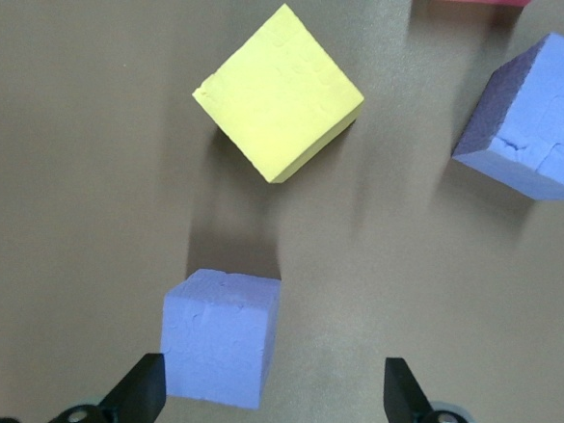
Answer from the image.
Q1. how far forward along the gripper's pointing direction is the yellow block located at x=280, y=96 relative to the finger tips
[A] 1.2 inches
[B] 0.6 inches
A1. [A] 1.2 inches

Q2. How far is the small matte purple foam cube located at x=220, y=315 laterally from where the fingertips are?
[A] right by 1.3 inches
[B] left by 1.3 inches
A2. [B] left by 1.3 inches

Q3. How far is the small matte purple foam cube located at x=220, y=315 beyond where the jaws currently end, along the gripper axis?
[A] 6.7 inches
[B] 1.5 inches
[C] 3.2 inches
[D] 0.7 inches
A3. [B] 1.5 inches

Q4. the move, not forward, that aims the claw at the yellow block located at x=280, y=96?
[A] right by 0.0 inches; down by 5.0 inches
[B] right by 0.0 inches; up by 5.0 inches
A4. [B] right by 0.0 inches; up by 5.0 inches

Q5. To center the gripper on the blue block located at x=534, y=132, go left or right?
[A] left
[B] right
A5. [B] right

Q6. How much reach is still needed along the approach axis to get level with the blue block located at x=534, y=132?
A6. 0.9 inches

